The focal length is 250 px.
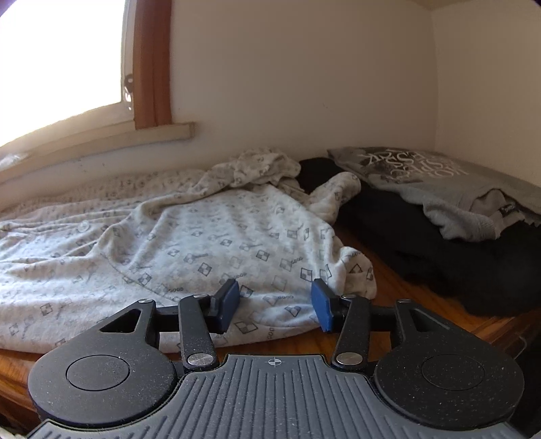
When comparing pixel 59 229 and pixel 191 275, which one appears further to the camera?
pixel 59 229

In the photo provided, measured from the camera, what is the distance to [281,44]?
37.5 cm

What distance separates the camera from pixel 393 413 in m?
0.040

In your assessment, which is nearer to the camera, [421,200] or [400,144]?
[421,200]

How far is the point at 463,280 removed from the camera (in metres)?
0.140

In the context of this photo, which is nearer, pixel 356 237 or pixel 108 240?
pixel 108 240

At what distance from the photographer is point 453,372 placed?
4.5cm

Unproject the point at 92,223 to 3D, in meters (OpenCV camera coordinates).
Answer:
(-0.226, -0.005, 0.256)

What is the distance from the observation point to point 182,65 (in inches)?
14.16

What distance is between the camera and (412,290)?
0.168 meters

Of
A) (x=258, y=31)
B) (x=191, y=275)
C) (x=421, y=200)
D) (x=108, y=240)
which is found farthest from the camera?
(x=258, y=31)

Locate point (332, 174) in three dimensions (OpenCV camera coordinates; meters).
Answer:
(0.089, -0.081, 0.383)

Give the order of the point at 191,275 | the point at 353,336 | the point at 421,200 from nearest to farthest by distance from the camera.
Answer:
1. the point at 353,336
2. the point at 191,275
3. the point at 421,200

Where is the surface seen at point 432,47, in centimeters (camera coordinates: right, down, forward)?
(37.4, -42.8, 40.3)

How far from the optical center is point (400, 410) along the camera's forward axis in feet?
0.131

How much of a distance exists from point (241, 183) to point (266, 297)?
241mm

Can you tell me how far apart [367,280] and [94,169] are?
50.9 cm

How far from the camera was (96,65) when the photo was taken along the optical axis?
1.328 feet

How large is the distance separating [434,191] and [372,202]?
7.9 cm

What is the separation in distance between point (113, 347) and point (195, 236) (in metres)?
0.158

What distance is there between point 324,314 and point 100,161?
1.625 ft

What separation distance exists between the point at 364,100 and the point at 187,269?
0.469 metres

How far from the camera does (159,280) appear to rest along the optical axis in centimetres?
13.9
